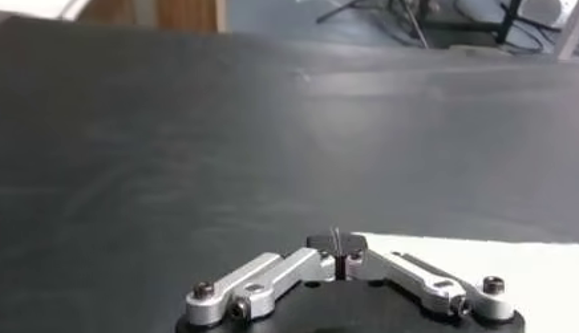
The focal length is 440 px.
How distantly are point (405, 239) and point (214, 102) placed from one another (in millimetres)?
160

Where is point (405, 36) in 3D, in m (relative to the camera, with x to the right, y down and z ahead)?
(0.599, -0.669, 2.170)

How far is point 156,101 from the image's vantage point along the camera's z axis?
11.95 inches

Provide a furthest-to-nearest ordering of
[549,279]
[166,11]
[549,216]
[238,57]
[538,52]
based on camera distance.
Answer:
[538,52]
[166,11]
[238,57]
[549,216]
[549,279]

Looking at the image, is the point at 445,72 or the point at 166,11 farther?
the point at 166,11

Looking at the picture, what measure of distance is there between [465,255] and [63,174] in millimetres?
223

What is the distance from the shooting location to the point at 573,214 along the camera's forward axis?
258 mm

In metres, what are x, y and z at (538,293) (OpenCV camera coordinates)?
(0.126, 0.064, 0.215)

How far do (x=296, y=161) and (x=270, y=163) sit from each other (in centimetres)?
1.7

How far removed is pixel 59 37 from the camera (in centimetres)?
35.0

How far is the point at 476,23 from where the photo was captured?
7.546 feet

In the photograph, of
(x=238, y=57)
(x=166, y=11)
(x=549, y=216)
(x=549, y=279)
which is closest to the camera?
(x=549, y=279)

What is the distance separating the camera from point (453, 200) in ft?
0.847

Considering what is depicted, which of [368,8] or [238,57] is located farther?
[368,8]

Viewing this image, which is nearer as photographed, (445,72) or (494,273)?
(494,273)

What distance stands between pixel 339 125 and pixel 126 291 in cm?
16.8

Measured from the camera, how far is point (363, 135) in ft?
0.966

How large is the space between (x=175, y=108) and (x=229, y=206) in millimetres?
95

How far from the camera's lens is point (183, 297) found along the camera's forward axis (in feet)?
0.661

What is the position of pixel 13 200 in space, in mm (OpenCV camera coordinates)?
(-141, 17, 233)

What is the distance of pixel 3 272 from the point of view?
20.4 cm

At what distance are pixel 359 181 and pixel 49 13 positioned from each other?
1.118 feet

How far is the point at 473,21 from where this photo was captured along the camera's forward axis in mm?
2365
